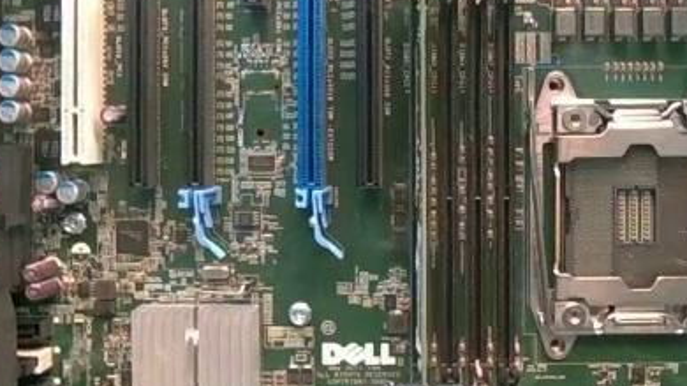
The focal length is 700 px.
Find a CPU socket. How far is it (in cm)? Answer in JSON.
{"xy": [633, 252], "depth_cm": 24.9}
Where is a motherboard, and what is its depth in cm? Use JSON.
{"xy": [444, 97], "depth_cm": 25.1}
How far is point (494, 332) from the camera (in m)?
0.249
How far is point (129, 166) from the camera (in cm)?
24.5
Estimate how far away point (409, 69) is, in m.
0.253
